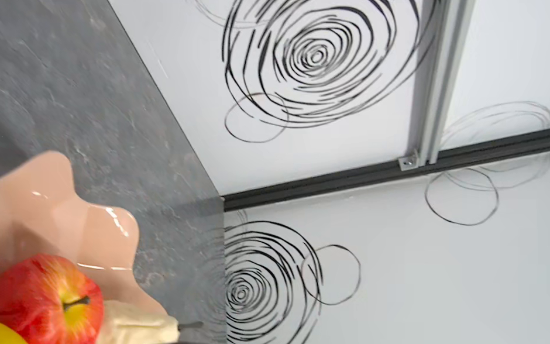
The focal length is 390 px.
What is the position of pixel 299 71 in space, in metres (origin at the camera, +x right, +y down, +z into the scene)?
(0.030, -0.148, 0.708)

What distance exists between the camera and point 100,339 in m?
0.230

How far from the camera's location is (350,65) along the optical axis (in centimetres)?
71.8

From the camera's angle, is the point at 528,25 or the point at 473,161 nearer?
the point at 528,25

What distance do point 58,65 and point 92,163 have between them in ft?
0.303

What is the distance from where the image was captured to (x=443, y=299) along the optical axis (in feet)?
2.570

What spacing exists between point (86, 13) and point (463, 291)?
744mm

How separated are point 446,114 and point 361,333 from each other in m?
0.387

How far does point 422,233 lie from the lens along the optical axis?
33.67 inches

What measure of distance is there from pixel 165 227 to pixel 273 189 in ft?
1.398

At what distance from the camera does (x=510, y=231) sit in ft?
2.739

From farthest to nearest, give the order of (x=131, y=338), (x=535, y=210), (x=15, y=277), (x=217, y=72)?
(x=535, y=210)
(x=217, y=72)
(x=131, y=338)
(x=15, y=277)

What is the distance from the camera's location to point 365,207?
0.907 metres

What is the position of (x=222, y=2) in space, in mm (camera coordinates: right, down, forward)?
(-80, -217, 591)

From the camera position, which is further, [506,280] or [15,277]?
[506,280]

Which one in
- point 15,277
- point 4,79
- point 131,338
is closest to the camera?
point 15,277

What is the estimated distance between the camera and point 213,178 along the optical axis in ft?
2.920

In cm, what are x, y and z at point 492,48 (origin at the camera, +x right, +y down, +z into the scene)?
(30.9, -16.1, 72.7)

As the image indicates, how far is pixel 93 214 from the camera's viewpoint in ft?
0.914

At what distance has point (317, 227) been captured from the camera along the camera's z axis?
2.949ft

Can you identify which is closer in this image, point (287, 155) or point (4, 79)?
point (4, 79)

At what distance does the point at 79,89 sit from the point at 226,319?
57.9 centimetres

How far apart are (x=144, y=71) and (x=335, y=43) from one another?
29.4 centimetres
